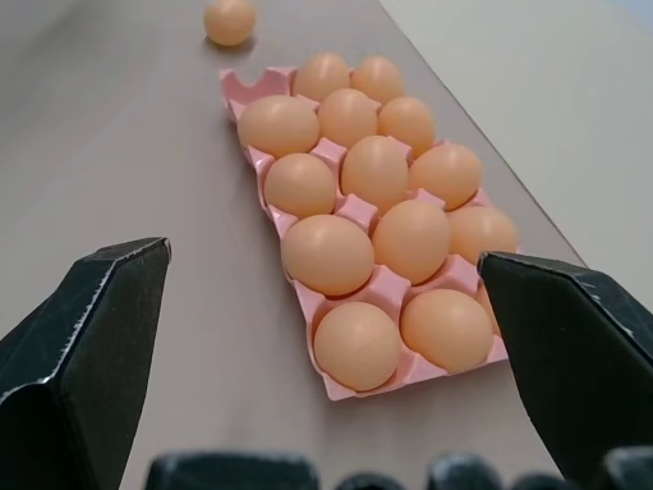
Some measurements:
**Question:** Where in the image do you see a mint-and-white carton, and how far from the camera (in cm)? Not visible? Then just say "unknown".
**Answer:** unknown

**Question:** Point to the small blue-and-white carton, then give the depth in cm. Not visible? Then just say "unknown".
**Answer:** unknown

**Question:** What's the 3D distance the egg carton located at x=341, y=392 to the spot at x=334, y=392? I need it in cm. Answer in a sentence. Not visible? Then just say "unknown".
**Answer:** They're about 0.4 centimetres apart.

